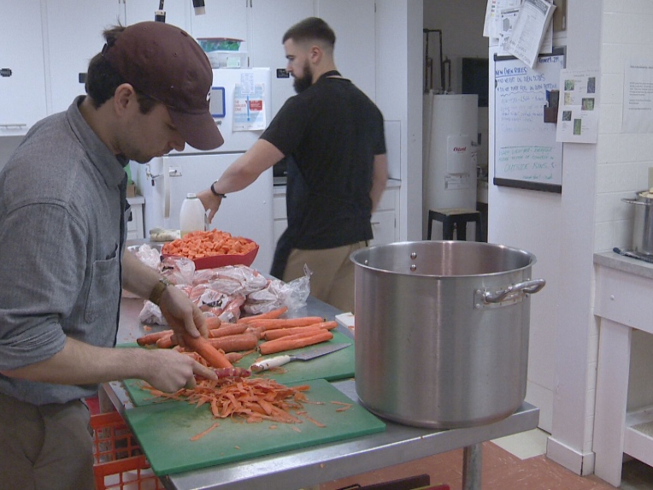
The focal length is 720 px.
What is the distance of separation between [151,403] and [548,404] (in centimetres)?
231

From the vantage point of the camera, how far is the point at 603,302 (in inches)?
110

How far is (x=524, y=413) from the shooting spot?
1390 mm

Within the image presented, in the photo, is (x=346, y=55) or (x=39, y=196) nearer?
(x=39, y=196)

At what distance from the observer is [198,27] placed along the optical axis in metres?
4.88

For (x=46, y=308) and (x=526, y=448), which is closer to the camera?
(x=46, y=308)

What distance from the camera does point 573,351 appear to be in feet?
9.62

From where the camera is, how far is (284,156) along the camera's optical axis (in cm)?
283

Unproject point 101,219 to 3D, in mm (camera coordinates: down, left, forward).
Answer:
(-47, 411, 1302)

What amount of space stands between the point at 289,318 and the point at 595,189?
1.38 m

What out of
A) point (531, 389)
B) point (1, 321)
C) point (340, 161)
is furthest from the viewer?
point (531, 389)

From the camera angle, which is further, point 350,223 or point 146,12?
point 146,12

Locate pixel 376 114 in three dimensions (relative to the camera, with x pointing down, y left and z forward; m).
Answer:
(-0.53, -0.20, 2.92)

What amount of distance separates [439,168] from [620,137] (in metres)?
2.87

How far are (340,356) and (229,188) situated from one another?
4.44ft

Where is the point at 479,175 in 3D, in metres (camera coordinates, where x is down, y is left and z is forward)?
(-0.56, -1.24, 5.95)

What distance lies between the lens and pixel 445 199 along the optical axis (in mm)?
5670

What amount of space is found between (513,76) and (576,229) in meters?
0.79

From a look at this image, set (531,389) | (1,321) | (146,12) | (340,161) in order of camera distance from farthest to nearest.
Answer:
(146,12) → (531,389) → (340,161) → (1,321)

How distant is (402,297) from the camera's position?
1218mm

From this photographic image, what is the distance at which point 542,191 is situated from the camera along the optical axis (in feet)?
10.3

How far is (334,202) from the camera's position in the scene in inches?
112

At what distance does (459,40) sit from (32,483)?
566 centimetres
